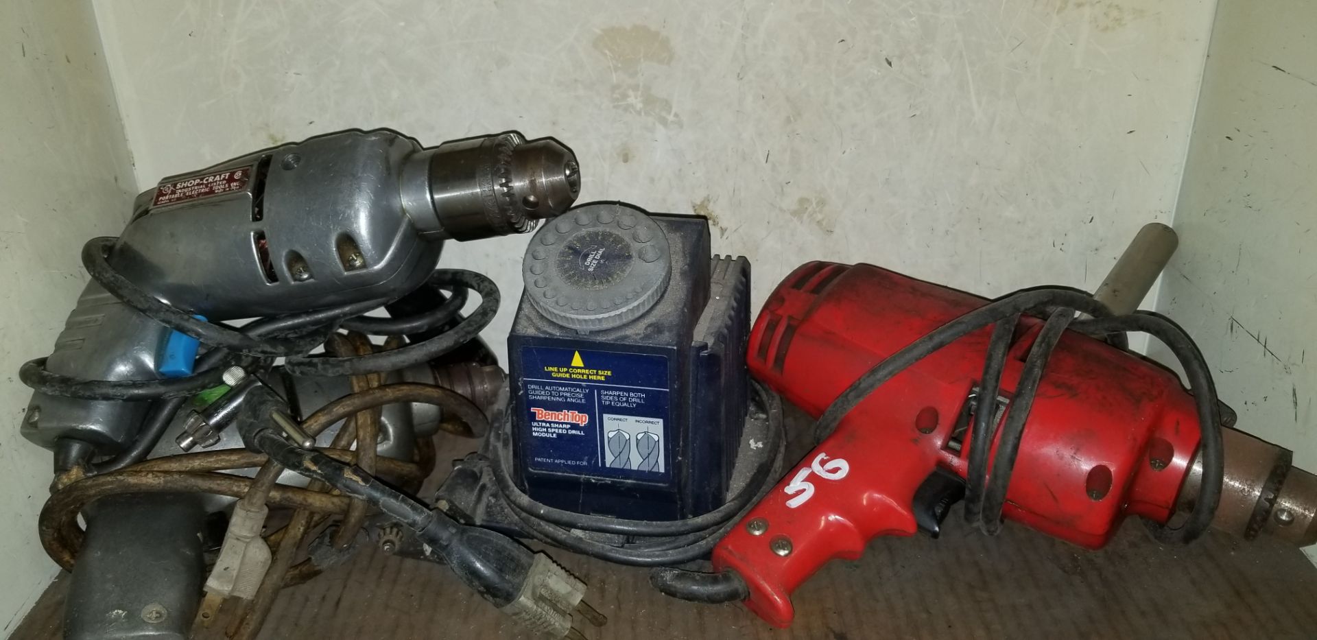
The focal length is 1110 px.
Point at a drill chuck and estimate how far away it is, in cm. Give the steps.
Position in the image: (489, 186)
Edges: (403, 197), (579, 174)
Size in the image = √((579 − 403)² + (197 − 174)²) = 177 px
Physical size ≈ 8.2 cm
Depth = focal length × physical size / size in the image = 1110 × 8.2 / 177 = 51.4 cm
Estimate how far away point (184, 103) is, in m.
0.603
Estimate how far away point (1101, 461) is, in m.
0.495
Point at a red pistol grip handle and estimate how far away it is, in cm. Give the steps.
Position in the image: (821, 519)
Edges: (741, 577), (923, 456)
Size in the image = √((923 − 741)² + (577 − 456)²) = 219 px
Physical size ≈ 10.4 cm
Depth = focal length × physical size / size in the image = 1110 × 10.4 / 219 = 52.7 cm
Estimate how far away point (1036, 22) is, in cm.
57.7
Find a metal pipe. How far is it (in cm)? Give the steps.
Position in the image: (1136, 269)
Edges: (1108, 307), (1169, 227)
Size in the image = √((1169 − 1108)² + (307 − 227)²) = 101 px
Physical size ≈ 5.4 cm
Depth = focal length × physical size / size in the image = 1110 × 5.4 / 101 = 59.3 cm
